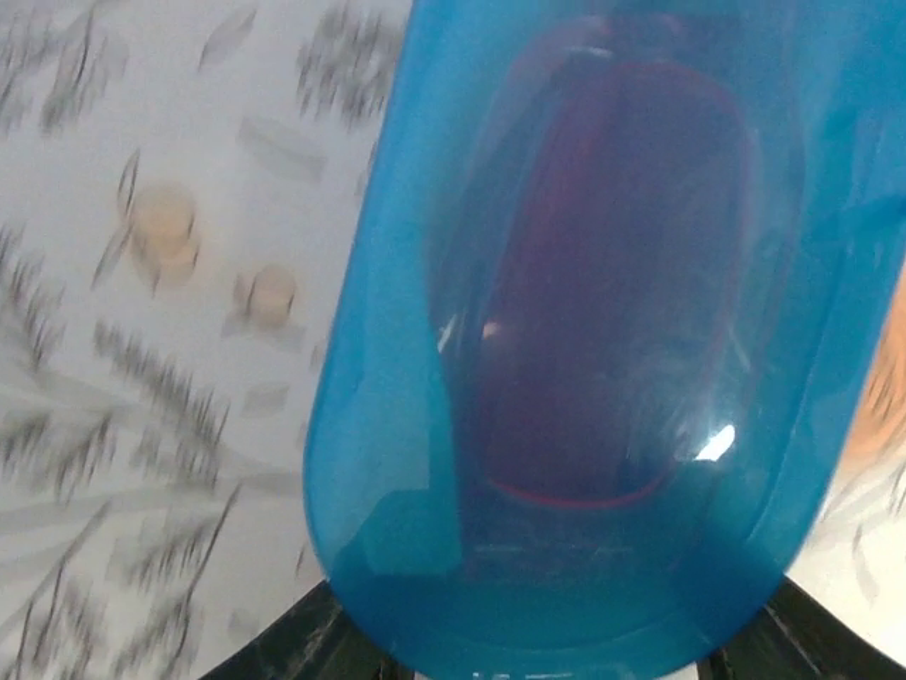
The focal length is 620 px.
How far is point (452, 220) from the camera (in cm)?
9.1
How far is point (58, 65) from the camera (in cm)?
9.3
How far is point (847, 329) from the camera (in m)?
0.097
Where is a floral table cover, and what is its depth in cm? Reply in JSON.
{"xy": [159, 123], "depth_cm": 9.4}
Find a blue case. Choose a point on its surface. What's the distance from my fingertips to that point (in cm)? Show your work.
Where the fingertips would meet: at (555, 560), depth ≈ 9.5 cm
Blue case: at (654, 159), depth ≈ 9.0 cm
Ahead = object depth − fingertip depth = 9.0 − 9.5 = -0.5 cm
Right of the fingertips ≈ 1.4 cm
Down from the fingertips ≈ -6.1 cm
Total distance = √(ahead² + right² + down²) = √((-0.5)² + 1.4² + (-6.1)²) = 6.3 cm
